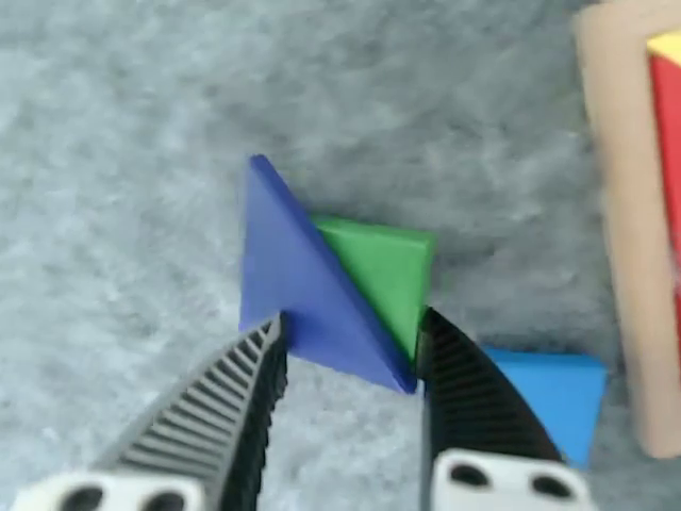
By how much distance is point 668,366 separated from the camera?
13.0 centimetres

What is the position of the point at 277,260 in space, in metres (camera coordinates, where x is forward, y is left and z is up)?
(0.129, 0.014, -0.002)

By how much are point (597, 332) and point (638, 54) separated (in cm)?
7.9

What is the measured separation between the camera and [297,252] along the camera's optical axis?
0.407ft

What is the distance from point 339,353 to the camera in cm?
12.5

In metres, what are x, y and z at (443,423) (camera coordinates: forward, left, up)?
(0.088, -0.021, -0.031)

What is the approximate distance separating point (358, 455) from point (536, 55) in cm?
12.7

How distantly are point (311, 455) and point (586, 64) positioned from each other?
13.7 centimetres

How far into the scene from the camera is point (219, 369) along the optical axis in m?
0.103

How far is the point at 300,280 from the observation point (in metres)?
0.126

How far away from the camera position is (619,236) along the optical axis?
12.5cm

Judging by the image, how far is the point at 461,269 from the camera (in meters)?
0.141

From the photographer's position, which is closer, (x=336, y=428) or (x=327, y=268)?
(x=327, y=268)

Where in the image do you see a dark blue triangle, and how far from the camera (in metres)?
(293, 282), 0.128 metres

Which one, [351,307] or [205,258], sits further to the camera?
[205,258]

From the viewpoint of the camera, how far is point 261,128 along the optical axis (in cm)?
13.4

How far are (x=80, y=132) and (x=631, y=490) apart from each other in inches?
8.19
